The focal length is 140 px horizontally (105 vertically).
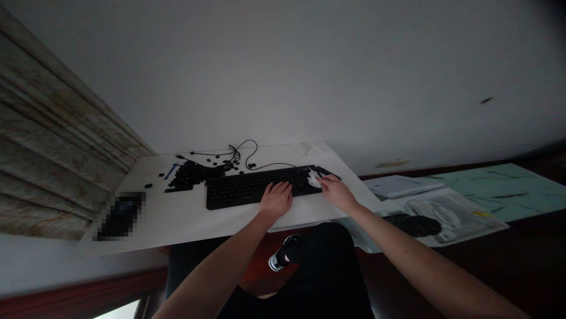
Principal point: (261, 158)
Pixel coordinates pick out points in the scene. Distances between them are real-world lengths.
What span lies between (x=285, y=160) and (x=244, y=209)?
0.969ft

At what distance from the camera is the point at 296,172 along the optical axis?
20.83 inches

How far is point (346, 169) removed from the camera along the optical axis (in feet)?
1.837

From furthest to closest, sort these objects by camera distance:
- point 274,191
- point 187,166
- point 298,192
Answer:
point 187,166, point 298,192, point 274,191

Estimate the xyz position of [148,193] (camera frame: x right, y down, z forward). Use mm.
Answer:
(-389, 160, 476)

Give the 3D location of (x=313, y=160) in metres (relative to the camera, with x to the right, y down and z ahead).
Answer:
(0.222, 0.008, 0.585)

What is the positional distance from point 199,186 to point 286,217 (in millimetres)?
326

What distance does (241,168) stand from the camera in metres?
0.565

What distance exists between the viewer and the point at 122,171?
1.688ft

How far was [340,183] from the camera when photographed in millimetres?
391

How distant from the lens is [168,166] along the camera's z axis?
1.860 feet

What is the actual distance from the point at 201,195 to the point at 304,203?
342 millimetres

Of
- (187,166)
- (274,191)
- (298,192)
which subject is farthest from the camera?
(187,166)

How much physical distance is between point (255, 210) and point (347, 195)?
268 millimetres

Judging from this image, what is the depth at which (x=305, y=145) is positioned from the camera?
25.53 inches

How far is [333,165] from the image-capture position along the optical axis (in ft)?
1.858

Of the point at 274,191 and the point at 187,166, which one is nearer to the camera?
the point at 274,191

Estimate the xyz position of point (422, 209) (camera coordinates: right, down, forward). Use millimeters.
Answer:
(685, 287, 587)

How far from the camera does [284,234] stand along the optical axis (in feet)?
3.469

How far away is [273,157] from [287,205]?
0.886 ft

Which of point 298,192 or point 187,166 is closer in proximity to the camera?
point 298,192

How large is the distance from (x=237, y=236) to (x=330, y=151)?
0.557 m
